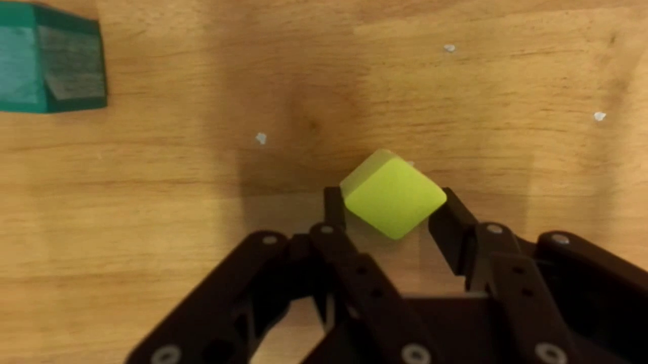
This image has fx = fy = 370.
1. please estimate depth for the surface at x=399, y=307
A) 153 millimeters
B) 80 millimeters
B)
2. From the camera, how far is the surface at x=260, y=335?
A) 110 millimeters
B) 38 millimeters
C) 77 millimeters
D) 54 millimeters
A)
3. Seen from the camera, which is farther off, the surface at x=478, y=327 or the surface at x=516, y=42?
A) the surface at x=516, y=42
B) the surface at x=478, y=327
A)
